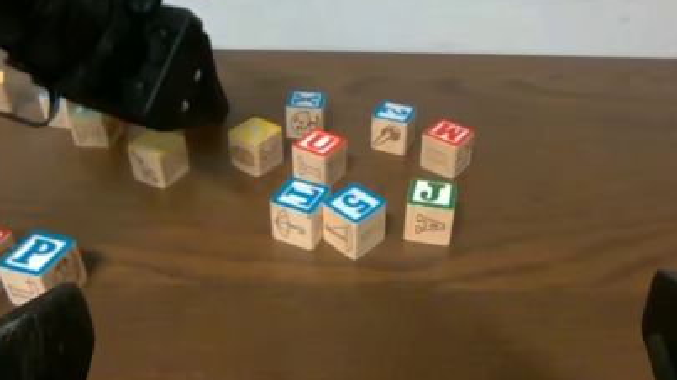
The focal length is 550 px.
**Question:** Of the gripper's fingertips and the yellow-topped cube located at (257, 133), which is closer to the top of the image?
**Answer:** The yellow-topped cube located at (257, 133).

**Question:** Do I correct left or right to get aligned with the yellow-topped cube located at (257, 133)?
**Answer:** left

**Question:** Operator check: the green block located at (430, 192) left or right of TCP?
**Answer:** right

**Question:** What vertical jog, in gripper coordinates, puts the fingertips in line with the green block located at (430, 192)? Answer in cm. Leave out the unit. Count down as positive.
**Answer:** 11.2

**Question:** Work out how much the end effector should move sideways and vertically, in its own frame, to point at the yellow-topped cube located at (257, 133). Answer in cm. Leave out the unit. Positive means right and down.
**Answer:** (-7.6, 10.1)

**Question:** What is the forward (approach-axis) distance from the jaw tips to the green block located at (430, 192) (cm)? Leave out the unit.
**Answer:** 23.4

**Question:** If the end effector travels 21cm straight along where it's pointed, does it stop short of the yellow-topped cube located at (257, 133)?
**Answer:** Yes.

